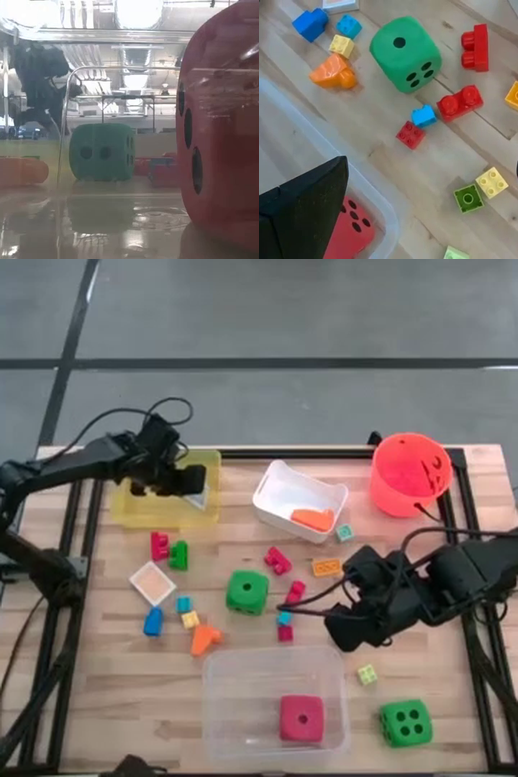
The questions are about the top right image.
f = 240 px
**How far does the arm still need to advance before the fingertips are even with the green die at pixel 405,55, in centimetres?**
approximately 23.2 centimetres

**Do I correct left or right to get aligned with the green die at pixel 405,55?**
left

